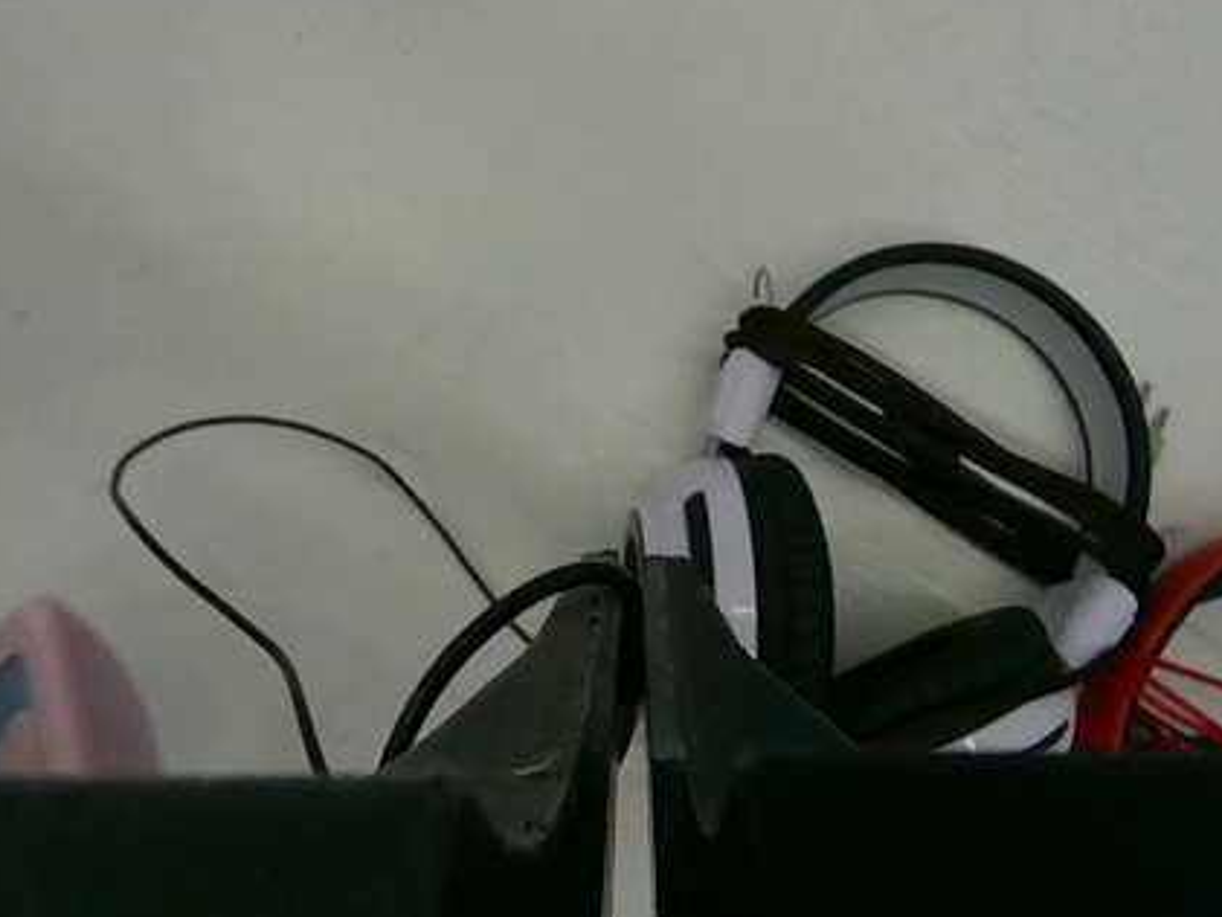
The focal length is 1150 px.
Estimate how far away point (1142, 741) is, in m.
0.369
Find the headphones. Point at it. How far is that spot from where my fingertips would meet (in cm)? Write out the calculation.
Where the fingertips would meet: pixel (626, 568), depth ≈ 14.9 cm
Headphones: pixel (985, 683), depth ≈ 31.5 cm
Ahead = object depth − fingertip depth = 31.5 − 14.9 = 16.6 cm
Right of the fingertips ≈ 9.7 cm
Down from the fingertips ≈ 5.8 cm
Distance = √(ahead² + right² + down²) = √(16.6² + 9.7² + 5.8²) = 20.1 cm
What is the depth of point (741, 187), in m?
0.424
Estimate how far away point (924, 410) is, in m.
0.354
